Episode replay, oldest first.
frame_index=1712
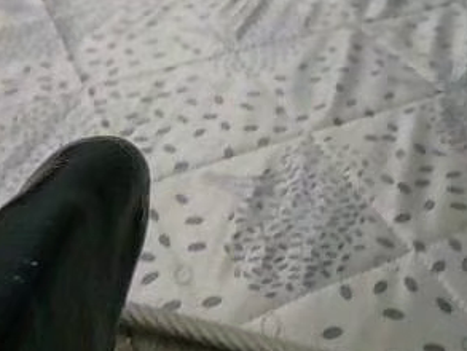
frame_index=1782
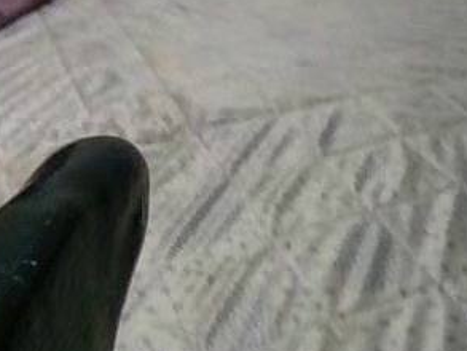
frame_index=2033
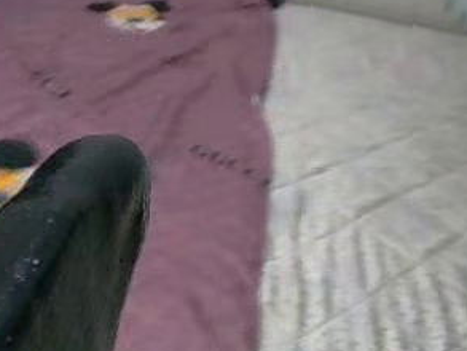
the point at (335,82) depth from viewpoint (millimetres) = 1030
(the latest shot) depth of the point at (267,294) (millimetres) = 619
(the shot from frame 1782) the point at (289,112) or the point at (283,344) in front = point at (283,344)
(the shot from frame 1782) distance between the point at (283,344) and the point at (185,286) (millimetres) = 93
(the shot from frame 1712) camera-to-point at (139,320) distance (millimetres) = 272
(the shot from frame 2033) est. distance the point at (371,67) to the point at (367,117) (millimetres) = 186
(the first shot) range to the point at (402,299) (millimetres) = 272
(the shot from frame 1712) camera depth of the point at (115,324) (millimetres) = 95
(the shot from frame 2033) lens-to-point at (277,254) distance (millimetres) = 668
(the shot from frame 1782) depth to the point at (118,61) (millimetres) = 825
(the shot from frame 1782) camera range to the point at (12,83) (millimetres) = 789
